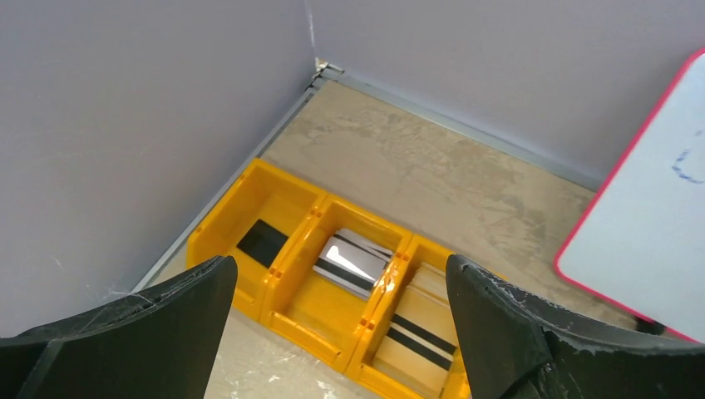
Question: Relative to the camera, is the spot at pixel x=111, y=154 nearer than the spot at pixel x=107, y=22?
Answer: no

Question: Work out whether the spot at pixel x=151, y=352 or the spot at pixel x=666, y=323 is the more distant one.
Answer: I'd go with the spot at pixel x=666, y=323.

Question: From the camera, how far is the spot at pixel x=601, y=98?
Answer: Maybe 46.5 cm.

